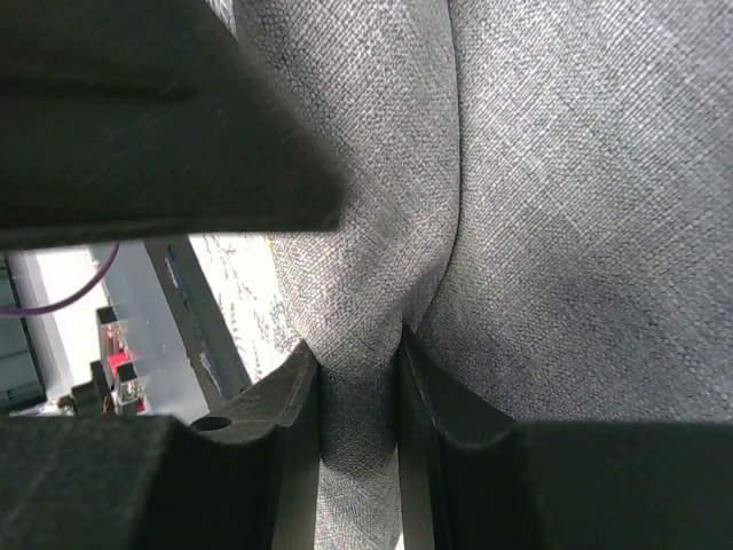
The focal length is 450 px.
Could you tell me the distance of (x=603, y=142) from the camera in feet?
0.30

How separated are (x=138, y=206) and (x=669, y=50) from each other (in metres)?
0.09

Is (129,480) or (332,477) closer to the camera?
(129,480)

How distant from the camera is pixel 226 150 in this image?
73mm

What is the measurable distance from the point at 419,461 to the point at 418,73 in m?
0.08

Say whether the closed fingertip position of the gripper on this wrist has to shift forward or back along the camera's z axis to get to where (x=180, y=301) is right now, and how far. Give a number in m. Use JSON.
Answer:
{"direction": "forward", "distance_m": 0.238}

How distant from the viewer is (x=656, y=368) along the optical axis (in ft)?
0.31

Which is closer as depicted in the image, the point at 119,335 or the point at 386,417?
the point at 386,417

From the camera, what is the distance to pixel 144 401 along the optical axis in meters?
0.72

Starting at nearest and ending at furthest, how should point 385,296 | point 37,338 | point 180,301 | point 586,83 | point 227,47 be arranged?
point 227,47 < point 586,83 < point 385,296 < point 180,301 < point 37,338

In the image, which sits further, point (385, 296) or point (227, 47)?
point (385, 296)

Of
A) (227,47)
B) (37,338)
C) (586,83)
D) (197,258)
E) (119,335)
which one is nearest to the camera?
(227,47)

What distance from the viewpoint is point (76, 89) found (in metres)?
0.06

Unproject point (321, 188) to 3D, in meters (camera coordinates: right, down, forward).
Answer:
(-0.008, -0.017, 0.083)

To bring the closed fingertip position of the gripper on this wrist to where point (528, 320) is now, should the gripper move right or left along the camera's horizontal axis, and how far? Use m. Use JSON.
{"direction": "right", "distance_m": 0.043}

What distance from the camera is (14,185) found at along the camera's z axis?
0.06m

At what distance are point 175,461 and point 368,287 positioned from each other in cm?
7.8

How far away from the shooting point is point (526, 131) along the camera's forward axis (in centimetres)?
10.3

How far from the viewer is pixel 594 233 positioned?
97 millimetres

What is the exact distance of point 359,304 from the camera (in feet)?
0.36

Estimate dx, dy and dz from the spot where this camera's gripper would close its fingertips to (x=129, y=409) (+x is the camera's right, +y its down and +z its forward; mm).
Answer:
(-436, 220, 675)

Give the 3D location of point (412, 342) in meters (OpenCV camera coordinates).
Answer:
(0.013, 0.017, 0.125)

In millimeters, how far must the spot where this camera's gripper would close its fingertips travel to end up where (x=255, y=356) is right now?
144

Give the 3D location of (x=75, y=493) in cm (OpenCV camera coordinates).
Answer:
(-2.0, 1.5, 3.1)

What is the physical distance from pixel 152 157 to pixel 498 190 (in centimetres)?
8.0
